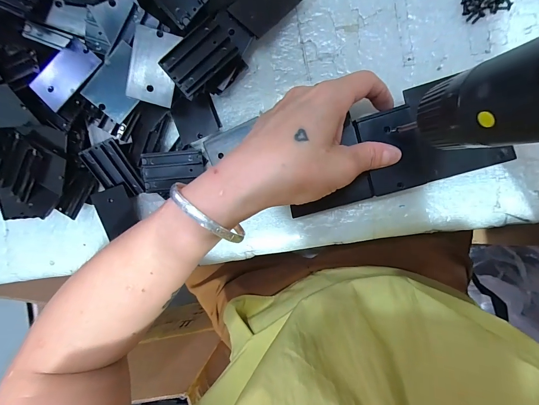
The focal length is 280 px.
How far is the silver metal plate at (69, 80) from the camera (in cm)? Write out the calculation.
Opposite edges: (88, 50), (42, 101)
Real span ≈ 5.5 cm
Apparent span = √((88 - 42)² + (101 - 50)²) = 69 px
Depth = focal length × real span / apparent span = 280 × 5.5 / 69 = 22.3 cm
